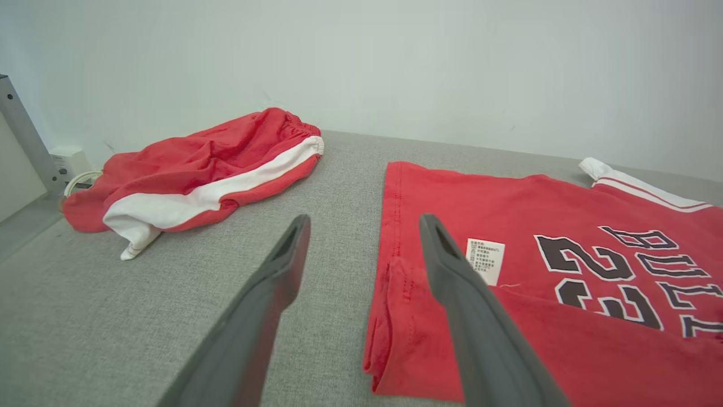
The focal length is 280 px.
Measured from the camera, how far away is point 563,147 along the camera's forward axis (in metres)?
0.60

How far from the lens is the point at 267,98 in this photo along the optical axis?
0.60 meters

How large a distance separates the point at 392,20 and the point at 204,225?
0.49m

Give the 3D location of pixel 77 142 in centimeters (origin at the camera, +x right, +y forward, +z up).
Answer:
(-73.4, 69.1, 13.9)

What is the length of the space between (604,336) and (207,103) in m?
0.74

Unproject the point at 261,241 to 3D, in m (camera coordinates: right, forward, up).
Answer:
(-0.079, 0.225, -0.037)

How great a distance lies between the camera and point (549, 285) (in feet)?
0.66

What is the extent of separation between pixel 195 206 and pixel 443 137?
52.1 centimetres

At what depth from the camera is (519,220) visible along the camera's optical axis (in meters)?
0.26

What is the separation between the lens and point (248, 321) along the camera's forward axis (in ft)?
0.21

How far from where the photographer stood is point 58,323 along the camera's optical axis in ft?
0.56

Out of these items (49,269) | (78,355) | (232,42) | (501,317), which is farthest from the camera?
(232,42)

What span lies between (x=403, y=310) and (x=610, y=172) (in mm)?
334

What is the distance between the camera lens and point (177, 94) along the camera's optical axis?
615 millimetres

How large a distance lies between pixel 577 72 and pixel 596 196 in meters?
0.39

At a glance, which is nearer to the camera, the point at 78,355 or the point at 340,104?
the point at 78,355

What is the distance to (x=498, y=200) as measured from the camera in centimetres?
28.1

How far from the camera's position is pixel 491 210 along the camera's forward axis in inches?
10.58

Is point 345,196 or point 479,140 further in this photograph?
point 479,140

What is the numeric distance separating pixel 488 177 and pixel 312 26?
0.44m

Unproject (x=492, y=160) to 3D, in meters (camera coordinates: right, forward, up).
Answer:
(0.185, 0.383, 0.049)

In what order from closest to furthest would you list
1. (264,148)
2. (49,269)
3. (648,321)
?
(648,321), (49,269), (264,148)

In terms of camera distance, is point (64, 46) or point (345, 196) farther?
point (64, 46)
